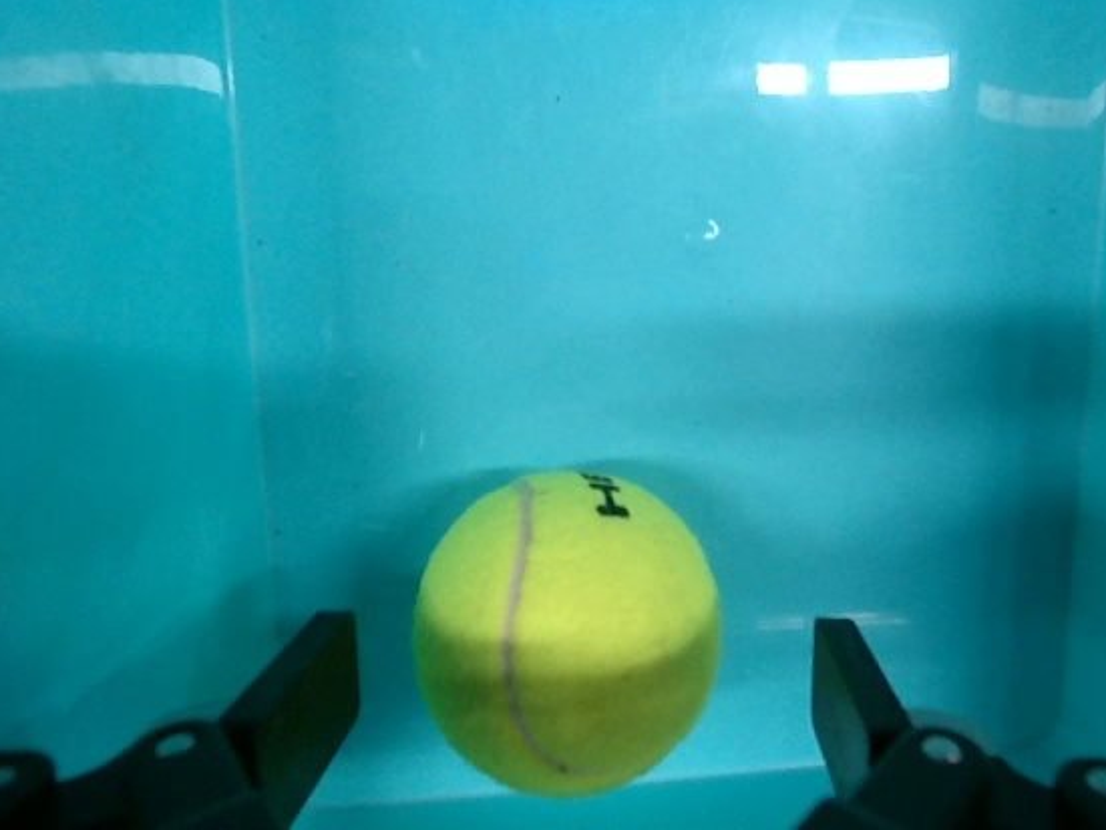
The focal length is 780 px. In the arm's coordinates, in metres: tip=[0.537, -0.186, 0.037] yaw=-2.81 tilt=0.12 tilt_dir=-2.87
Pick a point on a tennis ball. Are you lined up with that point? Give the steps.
Tennis ball: pixel (568, 632)
Spot straight below the gripper: (591, 634)
Offset right in the image ≈ -0.005 m
Offset up in the image ≈ 0.010 m
Image right, in the arm's axes = (cos(yaw), sin(yaw)) = (cos(-2.81), sin(-2.81)) = (-0.946, -0.326)
Image up, in the arm's axes = (-sin(yaw), cos(yaw)) = (0.326, -0.946)
Move = offset right * image right + offset up * image up = -0.005 * (-0.946, -0.326) + 0.010 * (0.326, -0.946) = (0.008, -0.008) m
New position = tip + move = (0.537, -0.186) + (0.008, -0.008) = (0.545, -0.194) m
Length of the move = sqrt(0.008^2 + (-0.008)^2) = 0.011 m
Lined up (within 0.02 m)? 0.011 < 0.02, so yes
